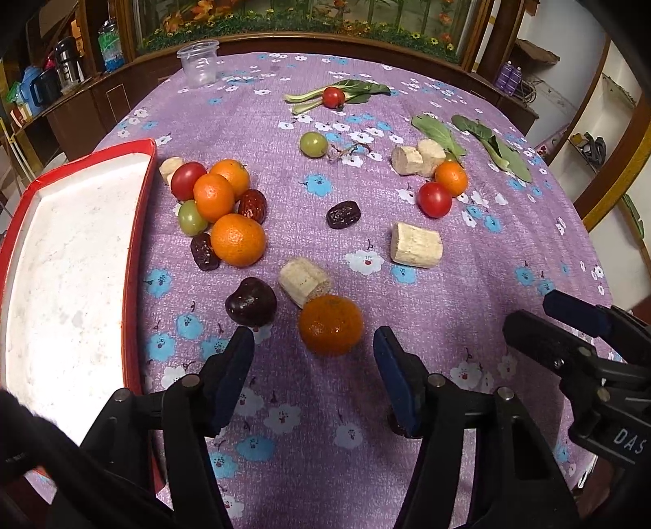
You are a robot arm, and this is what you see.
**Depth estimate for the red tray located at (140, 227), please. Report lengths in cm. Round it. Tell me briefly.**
Somewhere near 16 cm.

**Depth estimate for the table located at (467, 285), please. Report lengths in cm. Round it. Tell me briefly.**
Somewhere near 18 cm.

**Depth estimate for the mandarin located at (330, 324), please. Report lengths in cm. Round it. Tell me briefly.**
Somewhere near 12 cm.

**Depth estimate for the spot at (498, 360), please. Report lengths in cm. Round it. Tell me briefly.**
Somewhere near 15 cm.

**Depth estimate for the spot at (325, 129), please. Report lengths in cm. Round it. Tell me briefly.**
Somewhere near 26 cm.

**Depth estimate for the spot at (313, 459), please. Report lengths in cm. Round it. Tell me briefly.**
Somewhere near 11 cm.

